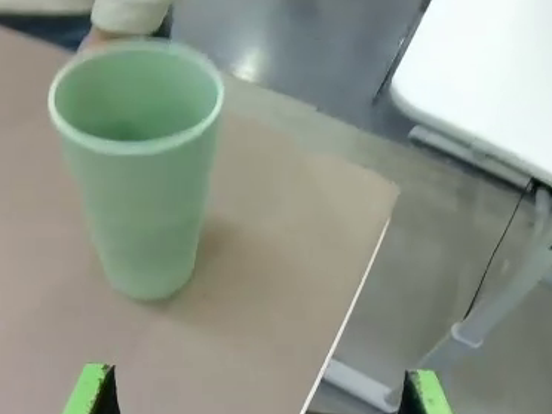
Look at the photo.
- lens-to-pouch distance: pouch not visible
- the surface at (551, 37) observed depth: 73.6 cm
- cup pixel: (140, 165)
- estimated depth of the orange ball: no orange ball in view
